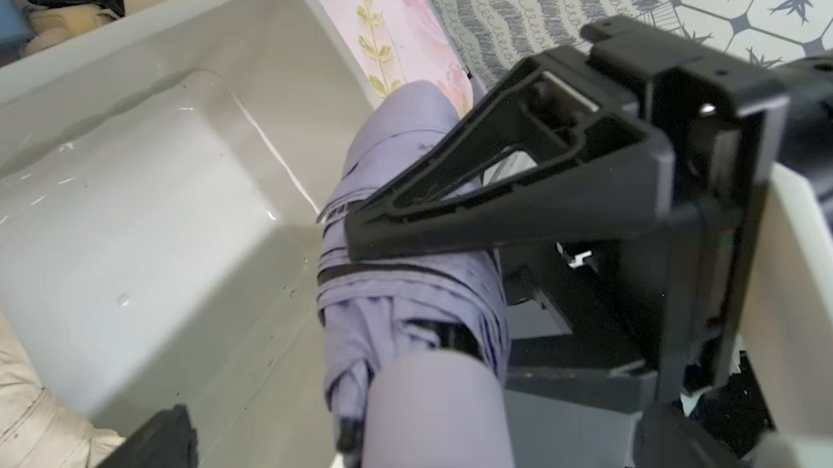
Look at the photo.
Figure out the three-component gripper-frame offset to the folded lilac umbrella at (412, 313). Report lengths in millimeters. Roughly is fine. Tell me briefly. About 1 millimeter left, 9 millimeters up and 23 millimeters forward.
